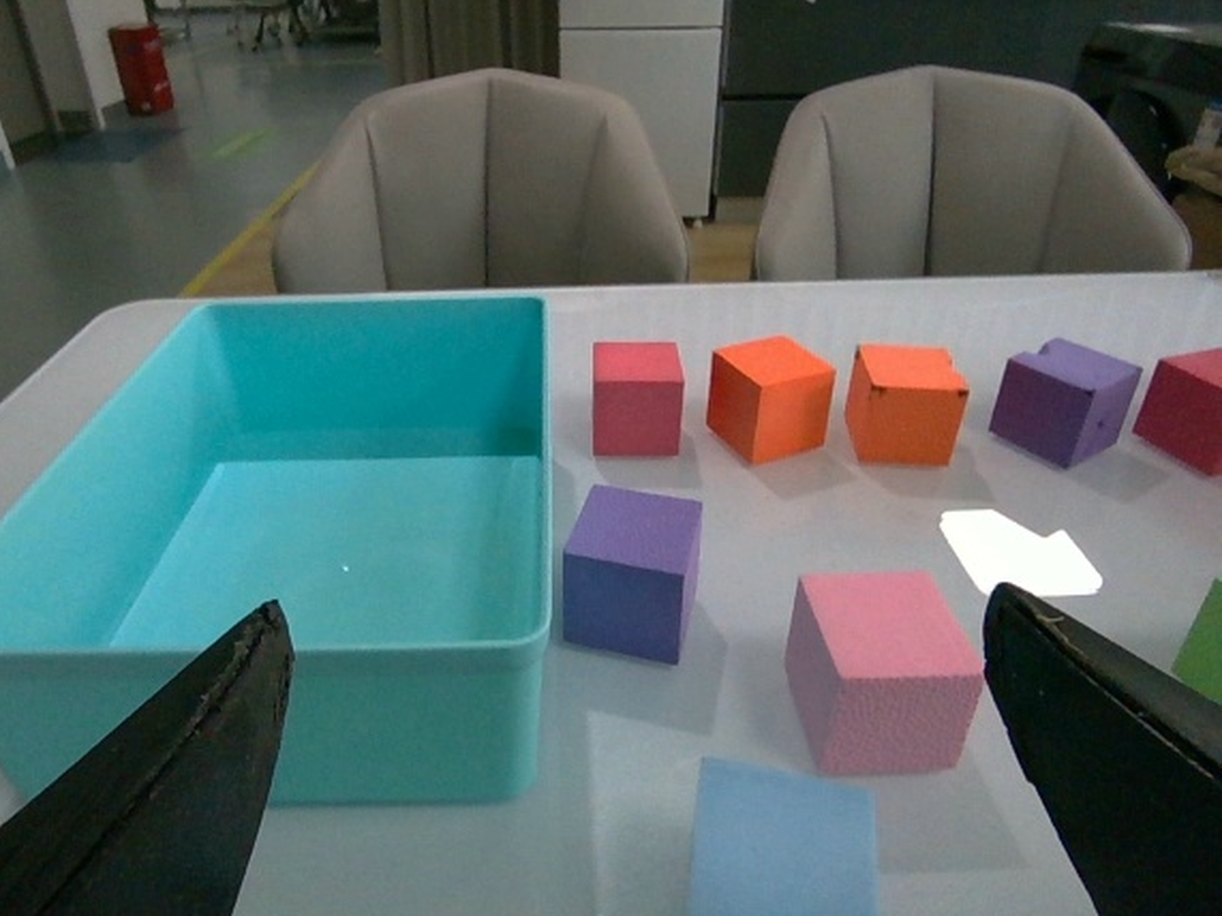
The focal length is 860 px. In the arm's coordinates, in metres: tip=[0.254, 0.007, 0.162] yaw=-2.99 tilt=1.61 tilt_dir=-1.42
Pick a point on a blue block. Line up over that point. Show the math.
Blue block: at (782, 840)
Going straight down, the gripper lands: below the image
Error right in the image ≈ 0.075 m
Error up in the image ≈ 0.096 m
Image right, in the arm's axes = (cos(yaw), sin(yaw)) = (cos(-2.99), sin(-2.99)) = (-0.989, -0.151)
Image up, in the arm's axes = (-sin(yaw), cos(yaw)) = (0.151, -0.989)
Move = error right * image right + error up * image up = 0.075 * (-0.989, -0.151) + 0.096 * (0.151, -0.989) = (-0.060, -0.106) m
Target = tip + move = (0.254, 0.007) + (-0.060, -0.106) = (0.194, -0.099) m
Distance to move = sqrt((-0.060)^2 + (-0.106)^2) = 0.122 m
Lined up before moving (within 0.02 m)? 0.122 >= 0.02, so no
